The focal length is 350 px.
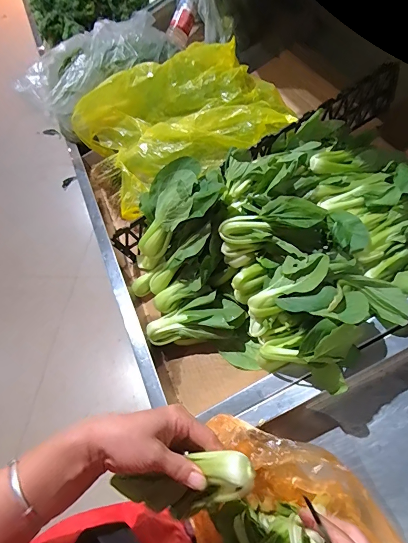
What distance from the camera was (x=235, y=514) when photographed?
16.37 inches

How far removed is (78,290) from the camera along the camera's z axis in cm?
154.0

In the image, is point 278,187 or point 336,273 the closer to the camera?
point 336,273

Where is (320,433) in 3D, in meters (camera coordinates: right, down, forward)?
(0.168, 0.233, 0.501)

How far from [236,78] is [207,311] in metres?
0.467

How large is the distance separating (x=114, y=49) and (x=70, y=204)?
3.702ft

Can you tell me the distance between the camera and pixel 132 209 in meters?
0.706

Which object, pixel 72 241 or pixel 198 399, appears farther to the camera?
pixel 72 241

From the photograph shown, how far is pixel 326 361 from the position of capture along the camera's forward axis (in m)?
0.446

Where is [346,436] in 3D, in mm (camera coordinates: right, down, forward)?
(200, 231, 487)

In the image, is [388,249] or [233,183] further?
[233,183]

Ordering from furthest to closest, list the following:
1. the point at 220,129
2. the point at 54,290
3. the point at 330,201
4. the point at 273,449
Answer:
the point at 54,290 → the point at 220,129 → the point at 330,201 → the point at 273,449

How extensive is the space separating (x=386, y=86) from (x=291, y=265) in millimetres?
410

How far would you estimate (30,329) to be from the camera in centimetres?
155.9

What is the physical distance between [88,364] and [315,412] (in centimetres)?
111.6

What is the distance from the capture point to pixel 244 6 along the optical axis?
2.842 feet

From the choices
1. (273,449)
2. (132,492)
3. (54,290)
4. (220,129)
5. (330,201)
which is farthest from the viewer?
(54,290)

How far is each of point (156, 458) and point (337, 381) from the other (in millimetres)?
257

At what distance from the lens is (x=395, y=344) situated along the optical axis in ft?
1.521

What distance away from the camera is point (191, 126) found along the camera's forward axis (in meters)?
0.655

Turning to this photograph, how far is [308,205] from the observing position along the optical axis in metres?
0.538

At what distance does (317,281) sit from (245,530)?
0.318m

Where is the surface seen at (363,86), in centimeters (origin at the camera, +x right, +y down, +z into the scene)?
(28.2, -32.9, 61.8)
